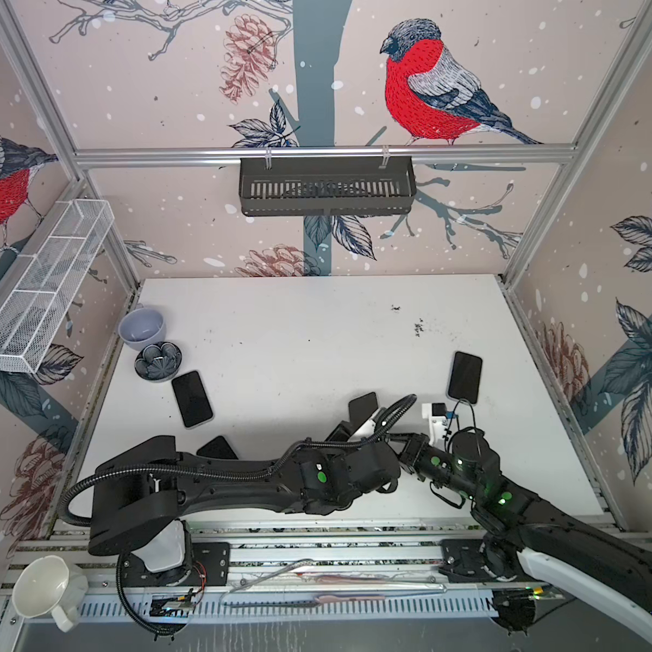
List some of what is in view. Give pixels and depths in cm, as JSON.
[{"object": "black phone right side", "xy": [464, 380], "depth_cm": 98.8}, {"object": "black phone", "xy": [195, 408], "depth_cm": 95.8}, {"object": "aluminium front rail", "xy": [387, 573], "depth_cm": 73.7}, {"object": "black phone", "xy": [218, 446], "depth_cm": 89.4}]
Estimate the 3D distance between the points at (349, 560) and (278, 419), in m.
0.325
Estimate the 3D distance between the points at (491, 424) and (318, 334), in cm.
48.6
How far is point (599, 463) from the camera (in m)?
0.914
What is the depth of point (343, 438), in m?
0.702
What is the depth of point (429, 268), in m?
1.284
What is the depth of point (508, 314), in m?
1.166
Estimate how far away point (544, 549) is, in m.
0.579
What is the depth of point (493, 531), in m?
0.620
